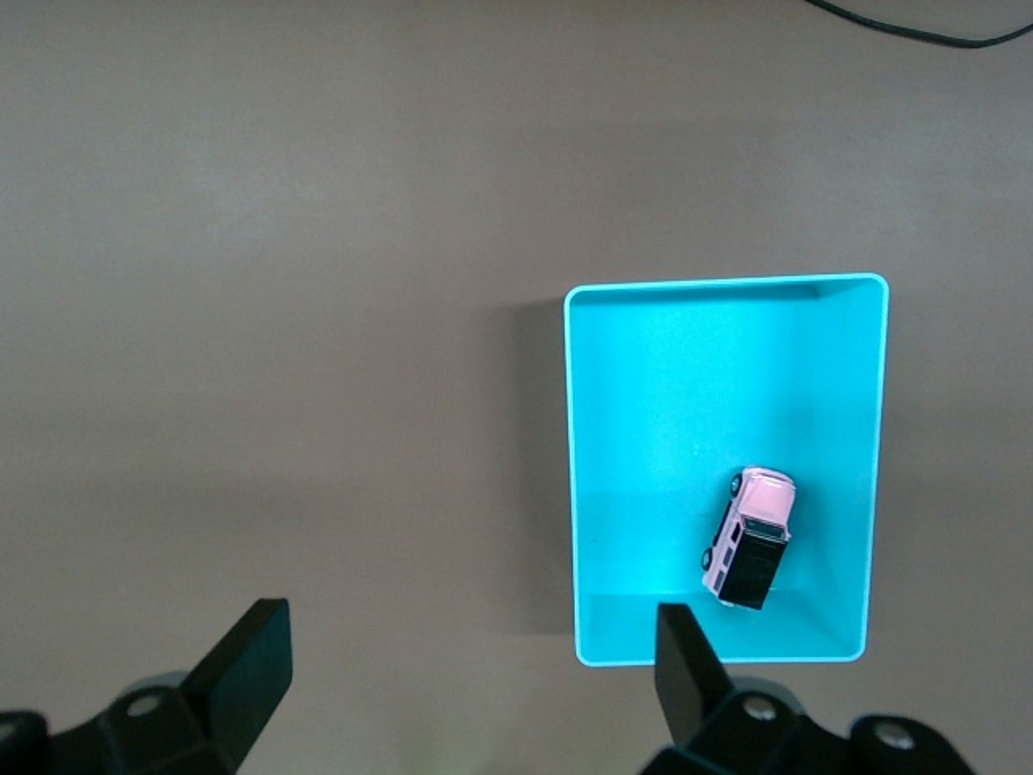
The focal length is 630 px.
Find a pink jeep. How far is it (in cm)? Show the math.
Pixel: (740, 564)
Edges: (724, 603), (775, 472)
Apparent size = √((775 − 724)² + (603 − 472)²) = 141 px
Physical size ≈ 12.6 cm
Depth = focal length × physical size ÷ apparent size = 630 × 12.6 ÷ 141 = 56.3 cm
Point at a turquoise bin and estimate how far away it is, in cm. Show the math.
Pixel: (701, 380)
Edges: (570, 473), (876, 466)
Apparent size = √((876 − 570)² + (473 − 466)²) = 306 px
Physical size ≈ 25.6 cm
Depth = focal length × physical size ÷ apparent size = 630 × 25.6 ÷ 306 = 52.7 cm
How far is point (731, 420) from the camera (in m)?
0.579
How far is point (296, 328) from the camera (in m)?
0.582
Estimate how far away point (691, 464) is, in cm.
58.9
